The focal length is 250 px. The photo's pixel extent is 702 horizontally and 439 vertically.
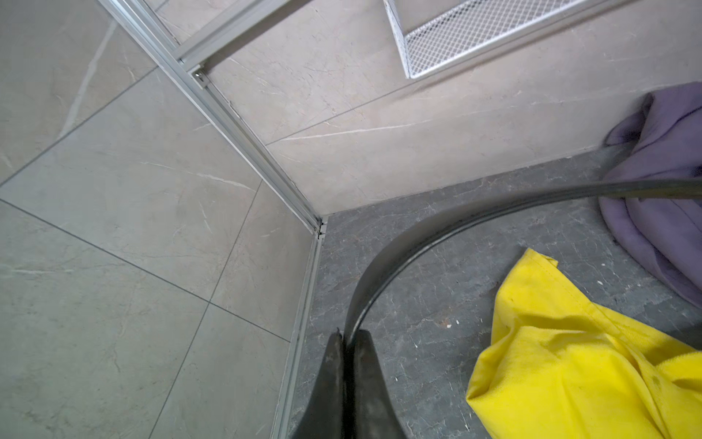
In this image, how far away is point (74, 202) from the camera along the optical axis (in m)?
0.28

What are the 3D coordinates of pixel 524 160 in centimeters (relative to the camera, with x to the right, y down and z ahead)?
(34.9, -9.3, 49.3)

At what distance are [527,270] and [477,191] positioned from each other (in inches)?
7.05

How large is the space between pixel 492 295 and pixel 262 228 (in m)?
0.45

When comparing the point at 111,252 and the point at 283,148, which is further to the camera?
the point at 283,148

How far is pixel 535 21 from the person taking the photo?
0.783 feet

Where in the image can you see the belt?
(437, 224)

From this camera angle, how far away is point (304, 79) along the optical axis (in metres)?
0.43

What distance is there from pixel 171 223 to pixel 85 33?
252 mm

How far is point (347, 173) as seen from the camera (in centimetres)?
57.1

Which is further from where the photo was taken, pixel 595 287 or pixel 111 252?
pixel 595 287

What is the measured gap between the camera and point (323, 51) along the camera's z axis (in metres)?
0.39

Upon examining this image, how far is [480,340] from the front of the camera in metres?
0.35

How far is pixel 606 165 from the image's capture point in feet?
1.35

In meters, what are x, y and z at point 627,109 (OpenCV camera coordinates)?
(0.456, -0.154, 0.403)

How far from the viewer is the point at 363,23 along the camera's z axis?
1.176 ft

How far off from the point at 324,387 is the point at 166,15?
1.748 ft

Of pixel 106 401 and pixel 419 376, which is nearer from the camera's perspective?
pixel 106 401
